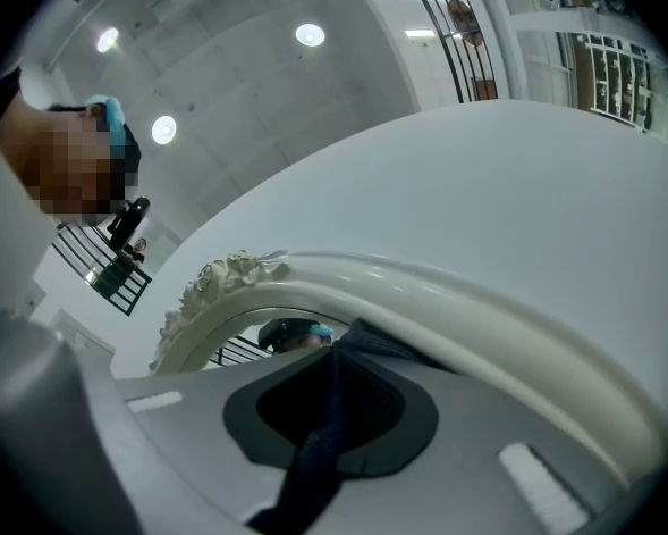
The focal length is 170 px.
The camera is separated from the surface at (204, 331) by 20 cm.
The surface at (290, 292) sits deeper in the scene than the surface at (381, 372), by 7 cm.
The distance between the lens and the surface at (192, 336) is 19 cm.
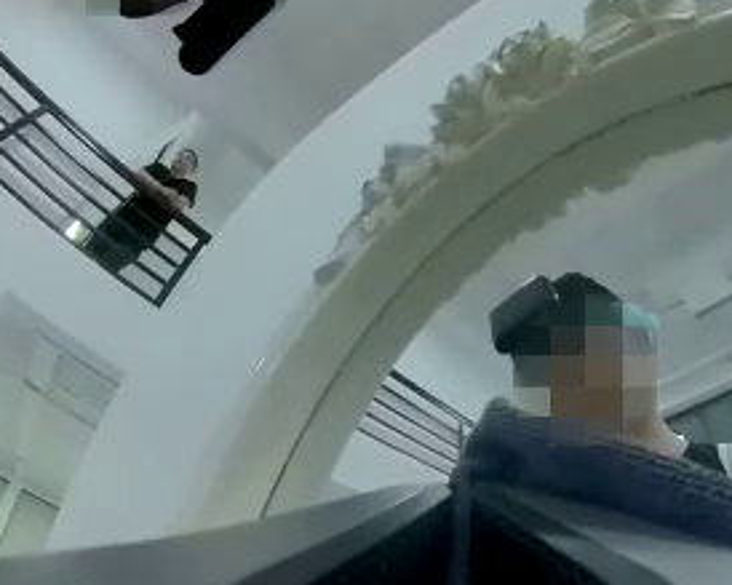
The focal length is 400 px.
The camera is separated from the surface at (586, 49) by 17 cm.
The distance between the lens and the surface at (514, 500) is 9 cm.
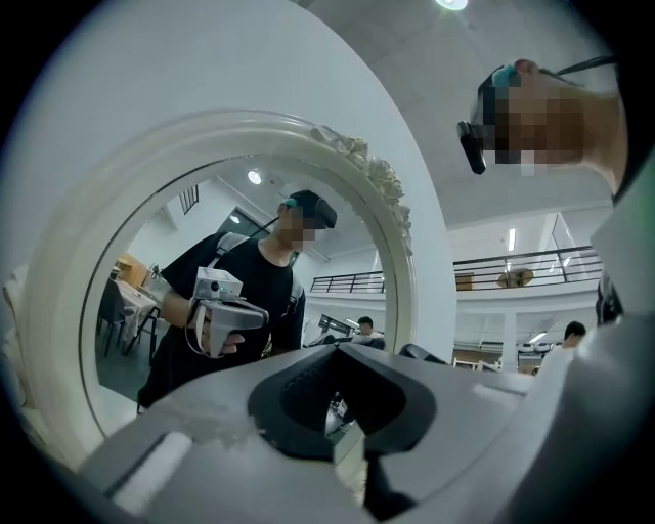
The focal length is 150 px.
The camera is separated from the surface at (258, 145) by 14 cm.
The distance between the lens and the surface at (376, 164) is 25 cm.
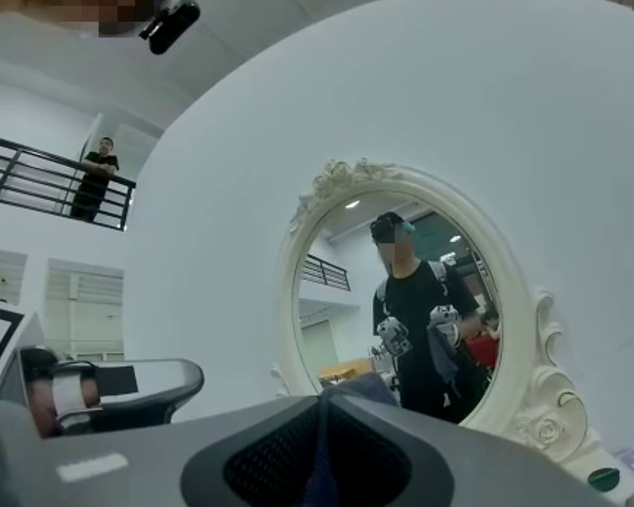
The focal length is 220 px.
The camera is separated from the surface at (263, 354) by 58 cm.
The distance between the lens and the surface at (190, 365) is 14 cm.
